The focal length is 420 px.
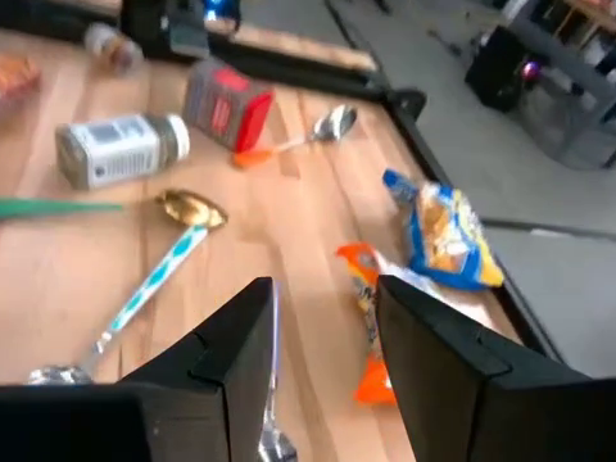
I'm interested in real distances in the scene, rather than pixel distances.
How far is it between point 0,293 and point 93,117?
21.9 centimetres

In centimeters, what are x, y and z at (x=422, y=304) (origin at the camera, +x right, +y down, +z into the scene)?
(2.4, 1.5, 8.7)

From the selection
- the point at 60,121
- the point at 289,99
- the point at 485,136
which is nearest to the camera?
the point at 60,121

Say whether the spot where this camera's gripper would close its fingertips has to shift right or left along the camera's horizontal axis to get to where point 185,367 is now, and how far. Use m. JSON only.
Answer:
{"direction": "left", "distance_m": 0.025}

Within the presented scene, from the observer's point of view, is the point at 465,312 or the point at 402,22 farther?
the point at 402,22

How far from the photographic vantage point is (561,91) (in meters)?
3.212

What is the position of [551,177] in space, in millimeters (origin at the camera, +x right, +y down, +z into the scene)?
(1626, -357, 2829)

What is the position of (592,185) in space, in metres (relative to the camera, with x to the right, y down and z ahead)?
(1.998, -0.321, 2.974)

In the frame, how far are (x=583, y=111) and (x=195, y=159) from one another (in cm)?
342.2

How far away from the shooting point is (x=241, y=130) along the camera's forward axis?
0.439m

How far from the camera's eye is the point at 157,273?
31.1 centimetres

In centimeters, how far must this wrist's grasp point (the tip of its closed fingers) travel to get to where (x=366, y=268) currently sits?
23.9

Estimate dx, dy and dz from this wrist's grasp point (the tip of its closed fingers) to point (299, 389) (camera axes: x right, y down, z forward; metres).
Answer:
(-0.013, 0.097, 0.194)

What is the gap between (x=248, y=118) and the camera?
43.1 cm

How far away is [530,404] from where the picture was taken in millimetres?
49

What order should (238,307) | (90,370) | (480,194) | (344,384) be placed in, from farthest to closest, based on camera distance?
(480,194), (344,384), (90,370), (238,307)

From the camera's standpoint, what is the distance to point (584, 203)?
8.937ft

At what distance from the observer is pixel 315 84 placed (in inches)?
24.33

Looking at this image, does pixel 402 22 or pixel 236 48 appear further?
pixel 402 22

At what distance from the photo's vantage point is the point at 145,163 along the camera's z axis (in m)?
0.377

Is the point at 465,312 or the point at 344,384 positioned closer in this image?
the point at 344,384

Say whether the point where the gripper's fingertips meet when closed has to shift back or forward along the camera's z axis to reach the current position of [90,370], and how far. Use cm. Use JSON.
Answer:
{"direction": "forward", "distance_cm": 15.3}

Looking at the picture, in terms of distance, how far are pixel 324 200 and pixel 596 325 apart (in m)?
2.010

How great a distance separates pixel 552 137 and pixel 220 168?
3.355m

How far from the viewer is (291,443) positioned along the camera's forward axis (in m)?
0.277

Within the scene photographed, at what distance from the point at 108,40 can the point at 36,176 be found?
207 millimetres

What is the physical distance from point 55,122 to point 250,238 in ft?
0.738
